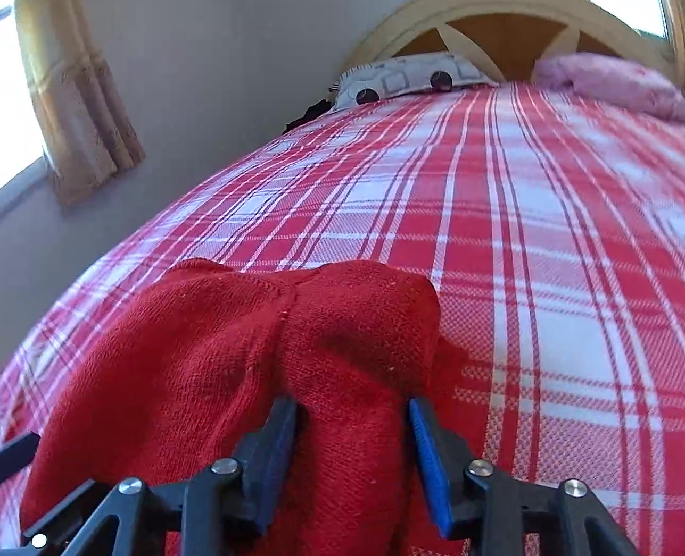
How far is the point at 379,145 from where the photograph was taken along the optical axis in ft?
1.654

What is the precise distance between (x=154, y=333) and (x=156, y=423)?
0.054m

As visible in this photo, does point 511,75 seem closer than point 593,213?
No

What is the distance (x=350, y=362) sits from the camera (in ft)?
0.394

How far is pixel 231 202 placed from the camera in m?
0.448

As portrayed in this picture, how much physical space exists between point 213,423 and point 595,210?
319mm

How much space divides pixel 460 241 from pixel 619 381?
14.4 cm

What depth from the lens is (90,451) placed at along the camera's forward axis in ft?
0.320

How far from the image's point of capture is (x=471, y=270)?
0.649 ft

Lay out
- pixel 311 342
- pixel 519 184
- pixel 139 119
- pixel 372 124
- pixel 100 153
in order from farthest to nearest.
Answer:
pixel 139 119 > pixel 100 153 > pixel 372 124 > pixel 519 184 > pixel 311 342

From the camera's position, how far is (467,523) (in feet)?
0.177

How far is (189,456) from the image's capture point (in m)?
0.097

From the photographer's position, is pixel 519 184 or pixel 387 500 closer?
pixel 387 500

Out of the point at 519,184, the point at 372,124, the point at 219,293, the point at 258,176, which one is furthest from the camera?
the point at 372,124

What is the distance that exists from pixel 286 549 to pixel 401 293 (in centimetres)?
10.8

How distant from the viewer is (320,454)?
0.097m

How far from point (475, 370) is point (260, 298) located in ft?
0.363

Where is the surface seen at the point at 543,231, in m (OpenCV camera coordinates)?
(0.150, -0.040, 0.212)

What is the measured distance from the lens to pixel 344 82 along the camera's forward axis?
110.1 centimetres

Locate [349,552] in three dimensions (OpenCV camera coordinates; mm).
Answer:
(1, 81, 72)

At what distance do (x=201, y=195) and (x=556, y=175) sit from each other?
54.7cm

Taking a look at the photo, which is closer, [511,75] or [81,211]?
[81,211]

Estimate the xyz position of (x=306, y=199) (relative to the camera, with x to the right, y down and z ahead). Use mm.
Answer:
(-40, -90, 364)
